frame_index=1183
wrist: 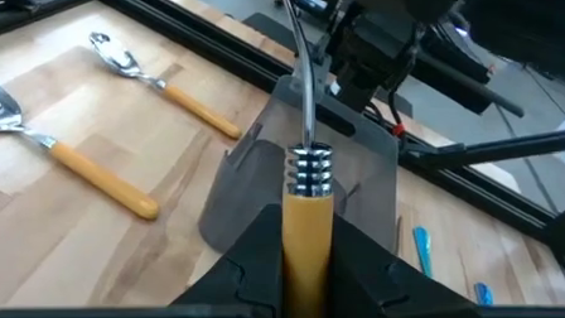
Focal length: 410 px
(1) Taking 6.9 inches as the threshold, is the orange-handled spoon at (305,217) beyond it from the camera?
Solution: Nope
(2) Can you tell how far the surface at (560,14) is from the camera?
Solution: Its depth is about 5.5 inches.
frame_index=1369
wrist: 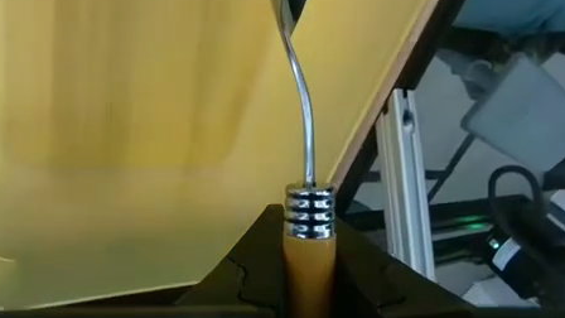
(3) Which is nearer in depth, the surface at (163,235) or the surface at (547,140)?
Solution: The surface at (163,235), it seems.
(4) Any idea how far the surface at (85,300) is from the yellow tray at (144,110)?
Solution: About 3.3 inches apart.
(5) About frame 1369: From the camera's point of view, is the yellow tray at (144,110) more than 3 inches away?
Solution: Yep
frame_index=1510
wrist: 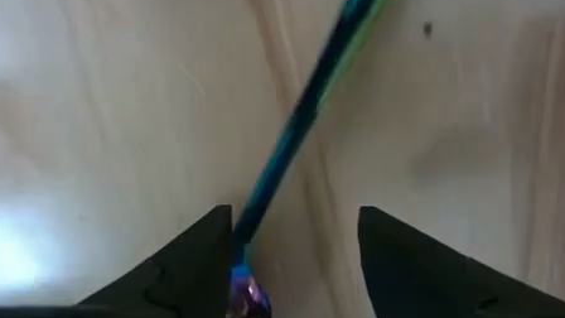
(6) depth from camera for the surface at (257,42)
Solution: Depth: 4.2 inches.
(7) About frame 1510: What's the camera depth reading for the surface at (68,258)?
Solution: I'd estimate 5.8 inches.
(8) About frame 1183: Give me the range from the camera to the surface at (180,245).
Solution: It's 12.1 inches away.
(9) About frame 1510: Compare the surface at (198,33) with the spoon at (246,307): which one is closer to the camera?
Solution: The surface at (198,33).
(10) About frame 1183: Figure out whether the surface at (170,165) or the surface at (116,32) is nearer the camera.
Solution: Should be the surface at (170,165).
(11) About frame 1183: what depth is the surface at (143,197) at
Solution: 12.3 inches or so.
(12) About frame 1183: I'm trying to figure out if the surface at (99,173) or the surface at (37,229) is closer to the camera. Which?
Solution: The surface at (37,229).
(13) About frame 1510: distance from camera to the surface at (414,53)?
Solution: I'd say 4.1 inches.
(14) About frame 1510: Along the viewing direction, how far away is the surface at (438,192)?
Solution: 4.6 inches or so.
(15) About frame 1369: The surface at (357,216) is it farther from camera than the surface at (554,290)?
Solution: Nope
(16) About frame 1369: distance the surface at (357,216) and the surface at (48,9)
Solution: The distance is about 9.0 inches.
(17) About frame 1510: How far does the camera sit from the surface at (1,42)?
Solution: Depth: 4.6 inches.
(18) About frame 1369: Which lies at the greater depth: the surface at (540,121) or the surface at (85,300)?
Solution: The surface at (540,121), it's more distant.
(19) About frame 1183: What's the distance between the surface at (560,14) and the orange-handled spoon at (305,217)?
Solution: I get 4.8 inches.
